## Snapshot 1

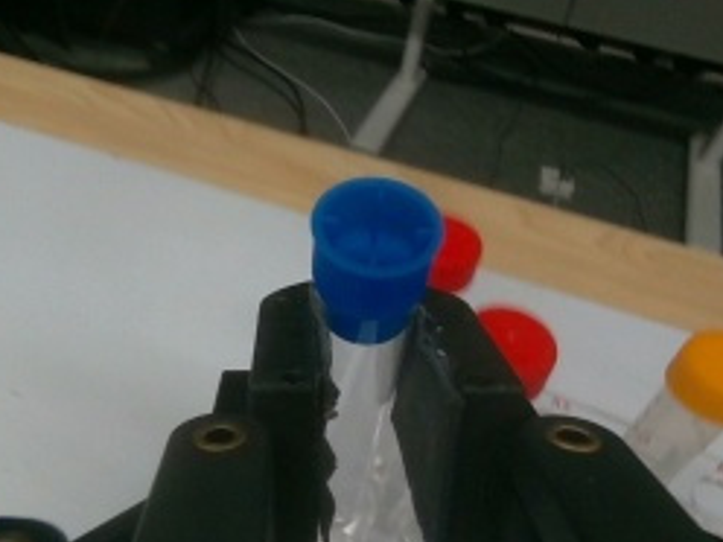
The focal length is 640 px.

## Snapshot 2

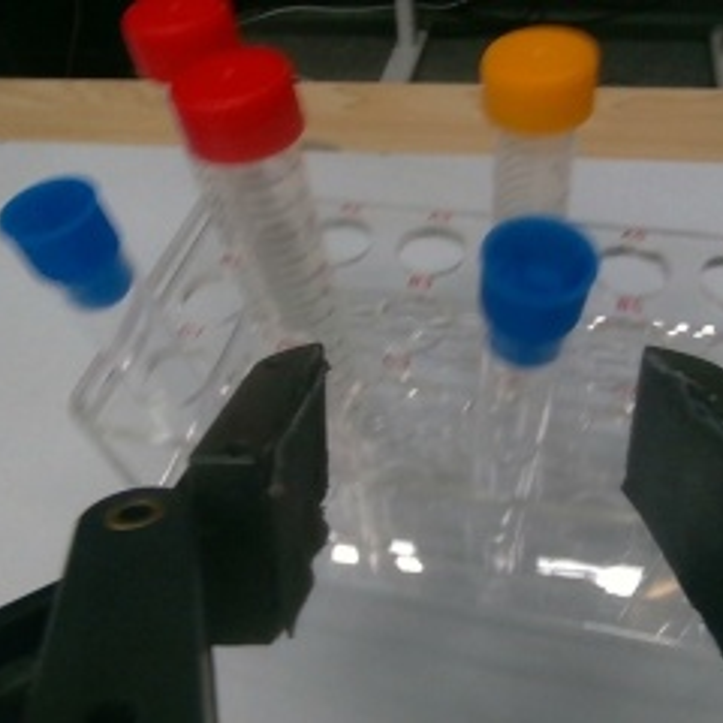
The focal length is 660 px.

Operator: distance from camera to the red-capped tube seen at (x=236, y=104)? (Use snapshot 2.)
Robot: It's roughly 10.3 cm from the lens.
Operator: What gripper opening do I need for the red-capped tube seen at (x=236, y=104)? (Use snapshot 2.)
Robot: My estimate is 1.9 cm.
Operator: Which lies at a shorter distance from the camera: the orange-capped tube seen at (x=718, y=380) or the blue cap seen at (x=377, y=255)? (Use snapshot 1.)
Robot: The blue cap, by the look of it.
